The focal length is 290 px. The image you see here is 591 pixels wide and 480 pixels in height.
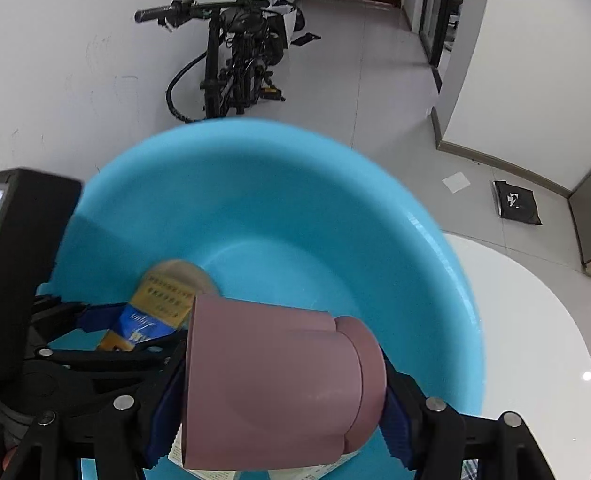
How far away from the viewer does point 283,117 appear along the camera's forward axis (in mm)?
1485

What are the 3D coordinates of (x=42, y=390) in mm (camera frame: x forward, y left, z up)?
(63, 92, -52)

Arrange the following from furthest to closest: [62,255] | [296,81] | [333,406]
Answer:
[296,81] > [62,255] > [333,406]

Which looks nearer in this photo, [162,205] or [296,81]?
[162,205]

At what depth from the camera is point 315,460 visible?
8.0 centimetres

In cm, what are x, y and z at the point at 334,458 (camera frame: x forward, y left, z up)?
(8.3, -1.6, -8.0)

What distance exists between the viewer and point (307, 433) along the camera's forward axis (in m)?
0.08

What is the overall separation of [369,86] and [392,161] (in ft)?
2.22

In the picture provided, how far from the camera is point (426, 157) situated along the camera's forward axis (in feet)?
4.31

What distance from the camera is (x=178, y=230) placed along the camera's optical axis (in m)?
0.22

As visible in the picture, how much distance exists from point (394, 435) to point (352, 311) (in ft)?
0.46

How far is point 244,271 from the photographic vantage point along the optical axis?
0.24m

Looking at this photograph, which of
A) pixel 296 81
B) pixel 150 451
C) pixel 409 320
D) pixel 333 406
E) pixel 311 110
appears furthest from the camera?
pixel 296 81

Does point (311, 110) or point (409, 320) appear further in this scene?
point (311, 110)

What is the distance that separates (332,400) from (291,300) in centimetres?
15.3

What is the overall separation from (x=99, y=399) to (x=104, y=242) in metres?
0.14

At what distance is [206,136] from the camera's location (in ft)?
0.51

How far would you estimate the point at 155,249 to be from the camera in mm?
221

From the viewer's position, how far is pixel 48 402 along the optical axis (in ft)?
0.20

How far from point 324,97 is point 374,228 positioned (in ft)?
5.43

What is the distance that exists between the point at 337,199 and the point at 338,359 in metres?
0.09

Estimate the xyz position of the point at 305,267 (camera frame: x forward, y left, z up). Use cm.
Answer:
(23.3, -0.8, -2.2)
